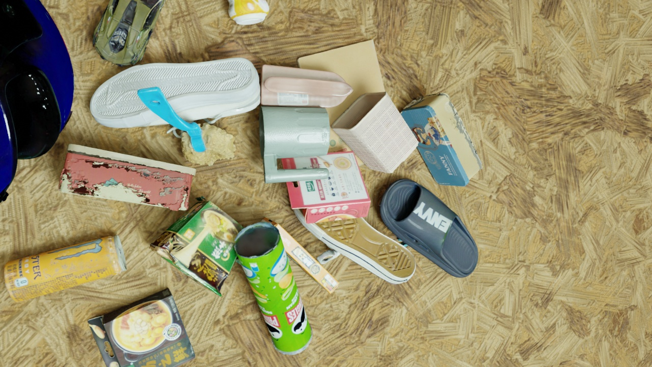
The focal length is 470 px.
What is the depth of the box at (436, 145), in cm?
85.4
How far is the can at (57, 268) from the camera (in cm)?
66.4
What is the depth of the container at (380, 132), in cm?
79.4
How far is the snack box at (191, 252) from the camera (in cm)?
71.0
